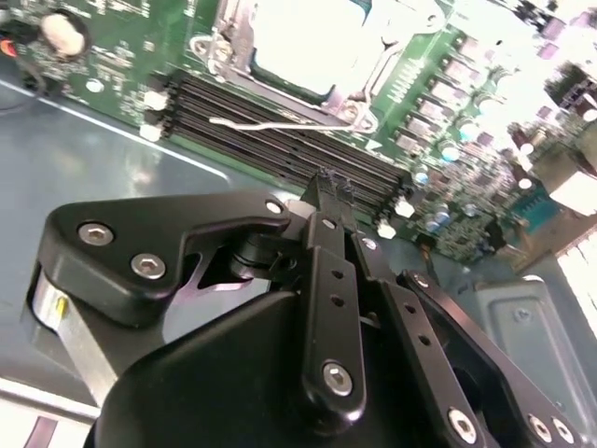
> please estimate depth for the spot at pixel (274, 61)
The spot at pixel (274, 61) sits about 0.175m away.
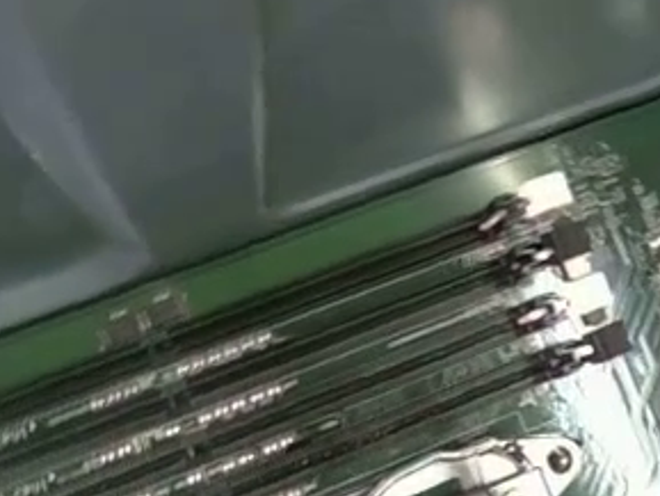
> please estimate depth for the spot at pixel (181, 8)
The spot at pixel (181, 8) sits about 0.089m away.
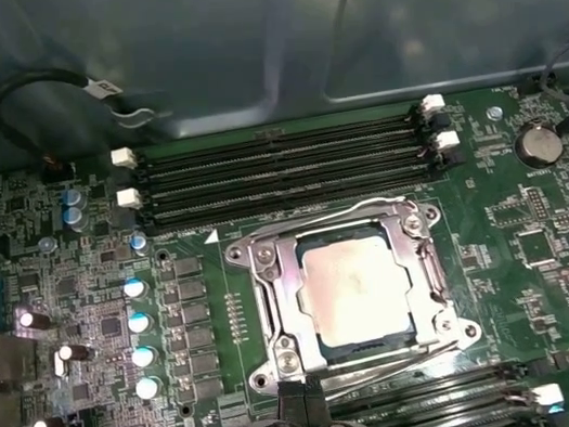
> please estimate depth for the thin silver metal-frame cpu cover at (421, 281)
The thin silver metal-frame cpu cover at (421, 281) sits about 0.188m away.
